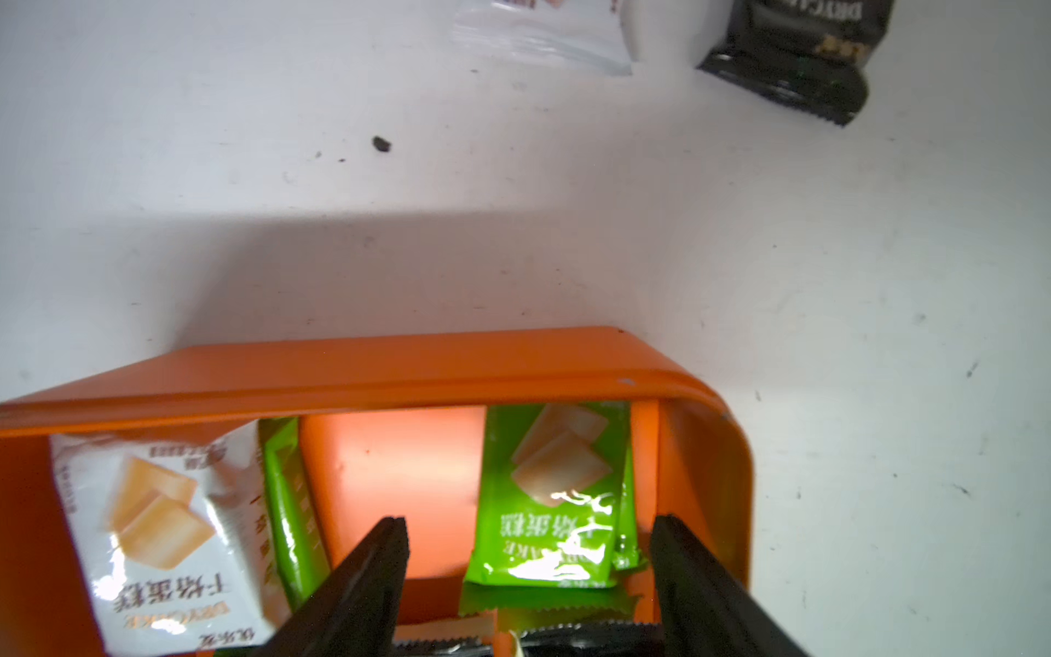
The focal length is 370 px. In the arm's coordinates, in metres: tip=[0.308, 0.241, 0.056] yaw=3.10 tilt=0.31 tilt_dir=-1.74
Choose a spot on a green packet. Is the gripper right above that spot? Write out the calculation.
Green packet: at (545, 495)
Where the gripper would land: (525, 484)
Gap right in the image ≈ 0.007 m
Gap up in the image ≈ -0.003 m
Image right, in the arm's axes = (cos(yaw), sin(yaw)) = (cos(3.10), sin(3.10)) = (-0.999, 0.042)
Image up, in the arm's axes = (-sin(yaw), cos(yaw)) = (-0.042, -0.999)
Move = gap right × image right + gap up × image up = 0.007 × (-0.999, 0.042) + (-0.003) × (-0.042, -0.999) = (-0.007, 0.003) m
Target = tip + move = (0.308, 0.241) + (-0.007, 0.003) = (0.301, 0.244) m
Length of the move = √((-0.007)² + 0.003²) = 0.008 m
Lined up (within 0.02 m)? 0.008 < 0.02, so yes
